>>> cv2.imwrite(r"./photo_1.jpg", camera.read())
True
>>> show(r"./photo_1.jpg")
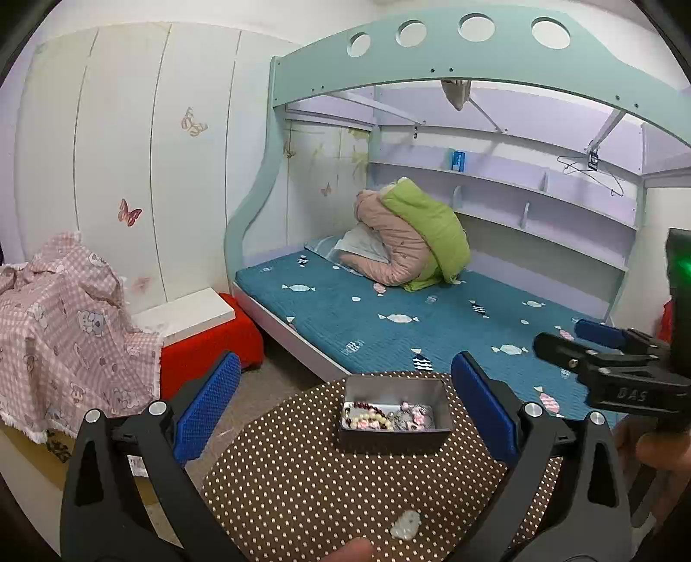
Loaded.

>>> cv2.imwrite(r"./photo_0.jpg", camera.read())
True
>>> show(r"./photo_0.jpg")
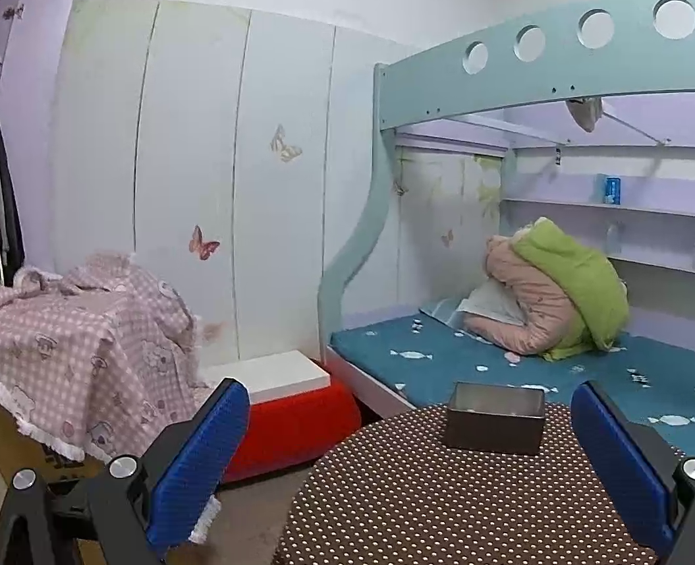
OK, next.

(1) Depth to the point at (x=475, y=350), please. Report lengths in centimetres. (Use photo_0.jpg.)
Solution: The point at (x=475, y=350) sits 160 cm from the camera.
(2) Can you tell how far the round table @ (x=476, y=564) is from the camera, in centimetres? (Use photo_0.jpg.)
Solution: From the lens, the round table @ (x=476, y=564) is about 33 cm away.
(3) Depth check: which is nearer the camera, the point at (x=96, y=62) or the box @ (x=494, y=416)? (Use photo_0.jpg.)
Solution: From the camera's viewpoint, the closer of the point at (x=96, y=62) and the box @ (x=494, y=416) is the box @ (x=494, y=416).
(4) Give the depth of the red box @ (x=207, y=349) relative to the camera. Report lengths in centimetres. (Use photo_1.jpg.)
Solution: Along the camera's viewing axis, the red box @ (x=207, y=349) is 104 cm out.
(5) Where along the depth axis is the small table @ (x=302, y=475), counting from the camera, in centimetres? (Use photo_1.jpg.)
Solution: The small table @ (x=302, y=475) lies at roughly 27 cm from the camera.
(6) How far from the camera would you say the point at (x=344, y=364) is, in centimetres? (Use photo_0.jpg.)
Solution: The distance between the camera and the point at (x=344, y=364) comes out to 166 cm.
